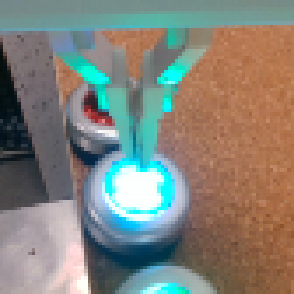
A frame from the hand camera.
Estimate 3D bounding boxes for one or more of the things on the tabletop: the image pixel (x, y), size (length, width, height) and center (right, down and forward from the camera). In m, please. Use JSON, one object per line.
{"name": "round silver push light", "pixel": [127, 208], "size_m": [0.065, 0.062, 0.043], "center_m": [-0.008, 0.039, 0.238]}

